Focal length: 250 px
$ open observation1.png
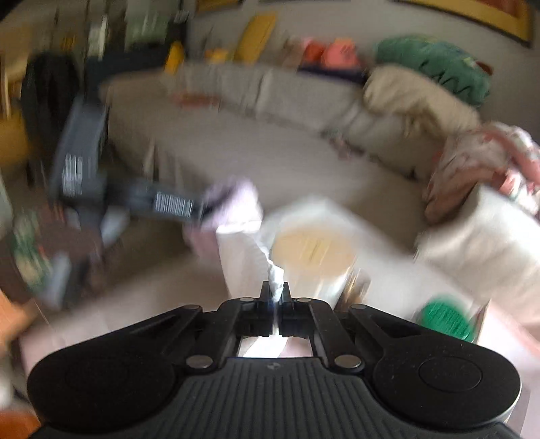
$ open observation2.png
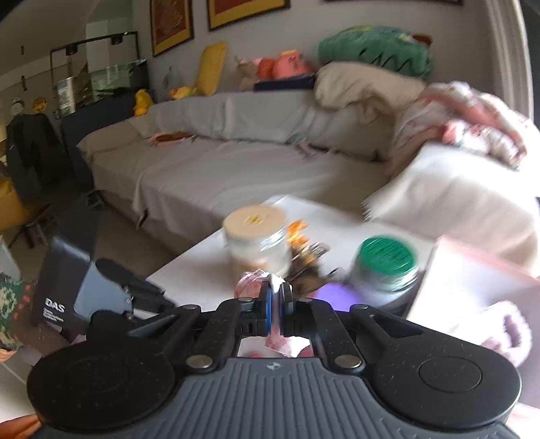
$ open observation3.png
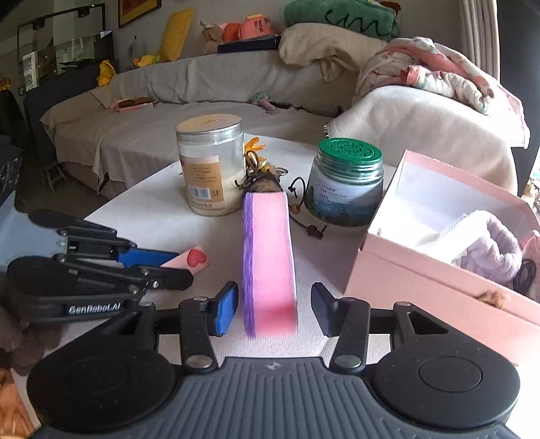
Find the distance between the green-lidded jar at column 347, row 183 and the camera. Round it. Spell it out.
Twenty-two centimetres.
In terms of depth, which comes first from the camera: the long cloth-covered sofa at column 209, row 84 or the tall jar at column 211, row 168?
The tall jar.
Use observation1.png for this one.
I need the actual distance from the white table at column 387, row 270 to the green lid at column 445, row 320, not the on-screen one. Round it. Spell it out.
Sixteen centimetres.
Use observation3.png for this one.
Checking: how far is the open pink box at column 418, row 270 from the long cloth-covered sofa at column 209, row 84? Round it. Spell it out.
One hundred thirty-five centimetres.
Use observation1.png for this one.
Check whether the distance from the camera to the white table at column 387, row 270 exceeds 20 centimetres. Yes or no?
Yes.
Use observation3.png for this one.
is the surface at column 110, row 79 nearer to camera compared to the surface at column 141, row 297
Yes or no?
No.
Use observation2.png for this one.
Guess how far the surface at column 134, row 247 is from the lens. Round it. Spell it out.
One hundred thirty-one centimetres.
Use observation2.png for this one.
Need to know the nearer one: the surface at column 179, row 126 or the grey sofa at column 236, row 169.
The grey sofa at column 236, row 169.
